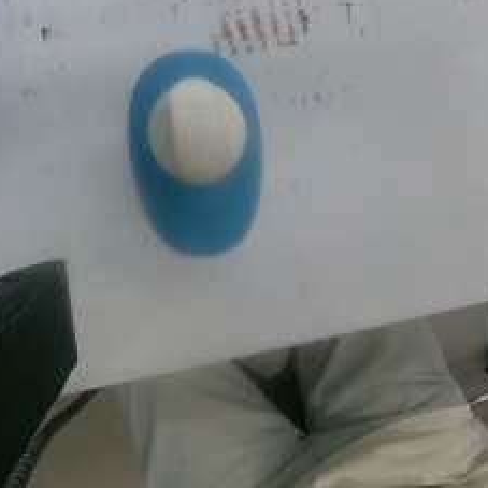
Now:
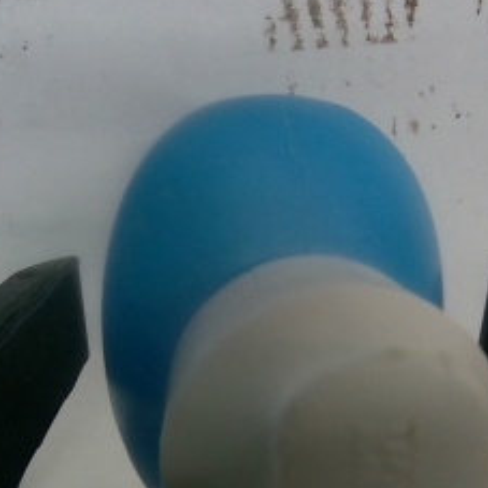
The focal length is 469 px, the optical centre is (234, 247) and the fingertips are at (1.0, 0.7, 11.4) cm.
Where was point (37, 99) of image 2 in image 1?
[72, 100]
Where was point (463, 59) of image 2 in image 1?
[343, 51]
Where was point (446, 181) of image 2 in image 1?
[344, 132]
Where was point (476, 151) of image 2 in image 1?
[361, 110]
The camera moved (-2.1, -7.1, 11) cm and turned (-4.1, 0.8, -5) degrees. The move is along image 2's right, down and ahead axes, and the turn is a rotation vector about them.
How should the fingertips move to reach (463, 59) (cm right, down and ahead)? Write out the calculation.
In image 1: (343, 51)
Lens distortion: small
With the camera's turn undone = (343, 51) rotated by (4.1, -0.8, 5) degrees = (358, 22)
Disparity in x = 358 - 463 = -105 px
Pixels from centre = 358 - 234 = 124 px
Depth = (focal length · move right - pixels from centre · move ahead) / disparity = (469 · (-2.1) - 124 · 11) / (-105) = (-984.9 - 1364) / (-105) = -2348.9 / (-105) = 22.4 cm
Right of the camera ≈ 11.0 cm
Down from the camera ≈ -9.1 cm
From the fingertips = (right, down, depth) - fingertips = (11.0, -9.1, 22.4) - (1.0, 0.7, 11.4) = (10.0, -9.8, 11.0) cm
Between the fingers? no
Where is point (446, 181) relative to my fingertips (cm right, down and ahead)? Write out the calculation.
In image 1: (344, 132)
Lens distortion: small
With the camera's turn undone = (344, 132) rotated by (4.1, -0.8, 5) degrees = (350, 106)
Disparity in x = 350 - 446 = -96 px
Pixels from centre = 350 - 234 = 116 px
Depth = (focal length · move right - pixels from centre · move ahead) / disparity = (469 · (-2.1) - 116 · 11) / (-96) = (-984.9 - 1276) / (-96) = -2260.9 / (-96) = 23.6 cm
Right of the camera = (x - centre x) · depth / focal length = (446 - 234) · 23.6 / 469 = 10.7 cm
Down from the camera = (y - centre y) · depth / focal length = (181 - 247) · 23.6 / 469 = -3.3 cm
From the fingertips = (right, down, depth) - fingertips = (10.7, -3.3, 23.6) - (1.0, 0.7, 11.4) = (9.7, -4.0, 12.2) cm
Between the fingers? no
